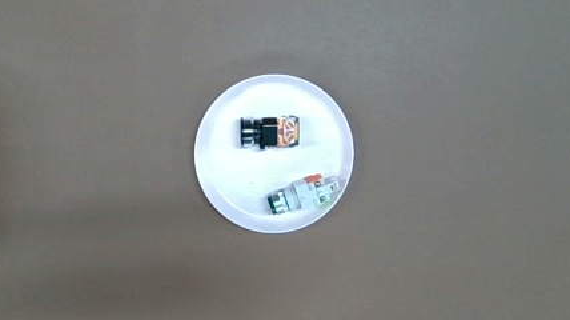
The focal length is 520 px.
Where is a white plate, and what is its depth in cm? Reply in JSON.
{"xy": [239, 178], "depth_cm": 61.5}
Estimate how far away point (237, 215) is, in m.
0.615
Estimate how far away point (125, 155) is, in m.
0.621
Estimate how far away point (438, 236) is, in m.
0.620
